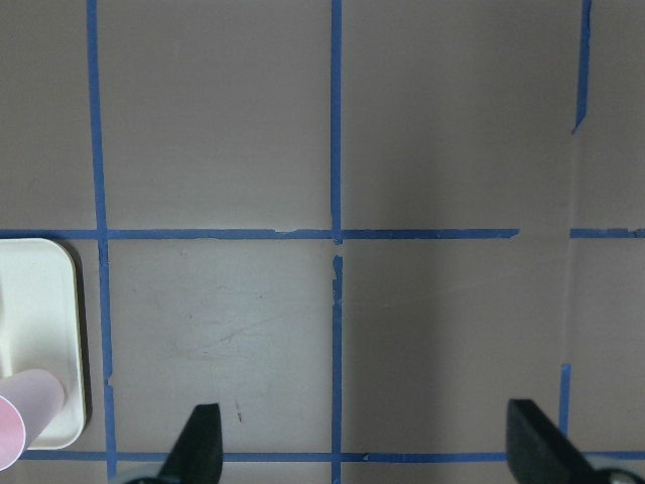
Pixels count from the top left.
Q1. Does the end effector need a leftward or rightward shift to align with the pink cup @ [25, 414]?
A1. left

